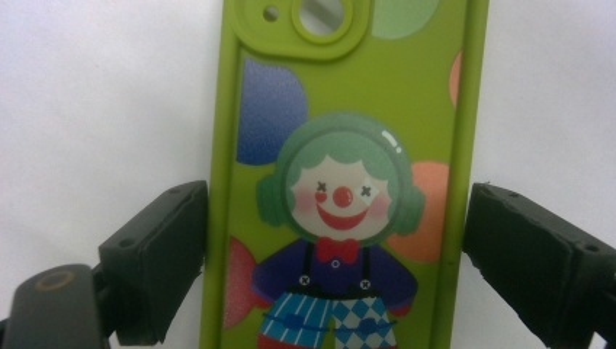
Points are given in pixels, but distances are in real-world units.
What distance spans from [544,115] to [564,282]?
69 millimetres

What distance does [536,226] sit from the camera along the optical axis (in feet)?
0.217

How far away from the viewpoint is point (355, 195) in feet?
0.270

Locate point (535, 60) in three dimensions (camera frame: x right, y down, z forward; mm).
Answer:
(77, -38, 105)

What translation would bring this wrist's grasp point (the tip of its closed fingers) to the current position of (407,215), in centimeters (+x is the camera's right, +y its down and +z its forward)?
(1.8, 0.4, -2.9)

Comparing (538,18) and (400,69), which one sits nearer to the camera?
(400,69)

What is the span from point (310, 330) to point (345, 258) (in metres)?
0.022

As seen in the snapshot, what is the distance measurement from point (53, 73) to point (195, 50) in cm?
4.6

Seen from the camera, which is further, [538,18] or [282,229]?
[538,18]

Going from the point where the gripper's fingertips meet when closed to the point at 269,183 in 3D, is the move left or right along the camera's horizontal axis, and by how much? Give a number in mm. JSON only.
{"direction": "left", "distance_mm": 19}

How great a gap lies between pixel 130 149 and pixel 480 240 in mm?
108

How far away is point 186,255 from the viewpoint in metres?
0.076

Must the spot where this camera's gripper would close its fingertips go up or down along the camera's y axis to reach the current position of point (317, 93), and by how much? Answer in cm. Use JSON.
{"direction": "up", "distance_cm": 2.7}

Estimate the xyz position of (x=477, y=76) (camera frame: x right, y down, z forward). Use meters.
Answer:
(0.045, -0.026, 0.083)

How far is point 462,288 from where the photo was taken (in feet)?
0.354

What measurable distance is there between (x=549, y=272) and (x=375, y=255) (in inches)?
1.47

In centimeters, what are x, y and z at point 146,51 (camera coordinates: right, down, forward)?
(-5.2, -3.9, 10.1)

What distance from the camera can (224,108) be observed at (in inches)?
3.21

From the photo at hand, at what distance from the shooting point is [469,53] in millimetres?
82

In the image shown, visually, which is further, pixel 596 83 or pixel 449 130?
pixel 596 83

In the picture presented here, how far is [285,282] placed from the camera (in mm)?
85

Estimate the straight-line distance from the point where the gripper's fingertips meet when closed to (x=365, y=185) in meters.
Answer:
0.031

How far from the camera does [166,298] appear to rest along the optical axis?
66mm

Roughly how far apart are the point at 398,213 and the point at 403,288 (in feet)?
0.069

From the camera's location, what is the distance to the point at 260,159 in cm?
8.3
